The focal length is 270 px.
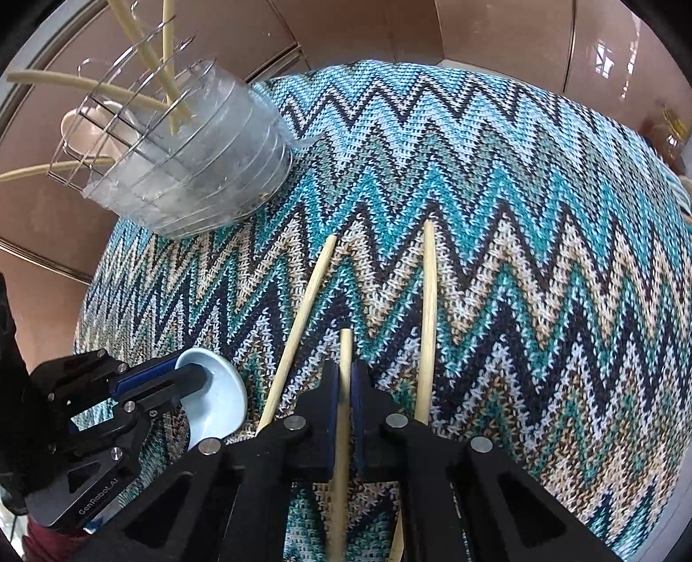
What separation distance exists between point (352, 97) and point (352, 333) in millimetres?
186

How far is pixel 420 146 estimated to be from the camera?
151 mm

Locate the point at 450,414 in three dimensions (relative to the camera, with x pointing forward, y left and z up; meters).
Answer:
(0.100, -0.045, -0.056)

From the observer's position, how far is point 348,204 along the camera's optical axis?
0.153 meters

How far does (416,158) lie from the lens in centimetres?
15.0

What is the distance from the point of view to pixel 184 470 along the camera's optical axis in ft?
0.146

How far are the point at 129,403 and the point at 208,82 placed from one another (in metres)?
0.162

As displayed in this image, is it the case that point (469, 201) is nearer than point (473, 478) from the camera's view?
No

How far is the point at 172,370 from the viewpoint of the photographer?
0.118m

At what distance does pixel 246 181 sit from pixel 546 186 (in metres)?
0.175

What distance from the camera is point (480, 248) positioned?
12.0 cm

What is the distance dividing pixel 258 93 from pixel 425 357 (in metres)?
0.300

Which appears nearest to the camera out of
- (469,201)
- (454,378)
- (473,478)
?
(473,478)

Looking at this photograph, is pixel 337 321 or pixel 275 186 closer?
pixel 337 321

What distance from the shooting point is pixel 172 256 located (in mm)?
195

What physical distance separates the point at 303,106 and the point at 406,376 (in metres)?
0.227

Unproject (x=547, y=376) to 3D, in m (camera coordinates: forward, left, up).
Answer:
(0.090, -0.088, -0.040)

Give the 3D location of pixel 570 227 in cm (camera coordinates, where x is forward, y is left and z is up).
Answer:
(10.6, -11.8, 3.0)

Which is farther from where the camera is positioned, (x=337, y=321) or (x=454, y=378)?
(x=337, y=321)

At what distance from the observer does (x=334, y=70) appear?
0.684 feet

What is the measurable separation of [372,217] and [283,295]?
64 mm

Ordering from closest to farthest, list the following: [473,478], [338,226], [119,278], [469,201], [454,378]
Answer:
[473,478] → [454,378] → [469,201] → [338,226] → [119,278]

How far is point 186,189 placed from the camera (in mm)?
136
